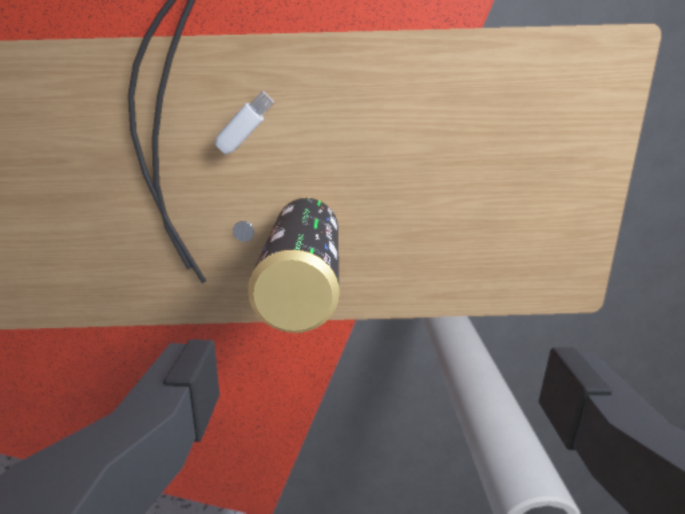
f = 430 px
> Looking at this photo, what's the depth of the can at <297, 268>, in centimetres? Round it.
24 centimetres.
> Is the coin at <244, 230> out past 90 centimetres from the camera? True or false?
False.
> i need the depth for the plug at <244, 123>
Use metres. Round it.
0.33 metres.
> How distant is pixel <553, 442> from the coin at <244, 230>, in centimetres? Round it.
146 centimetres.
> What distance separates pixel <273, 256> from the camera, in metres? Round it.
0.24 metres.
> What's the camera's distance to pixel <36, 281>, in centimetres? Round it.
39 centimetres.
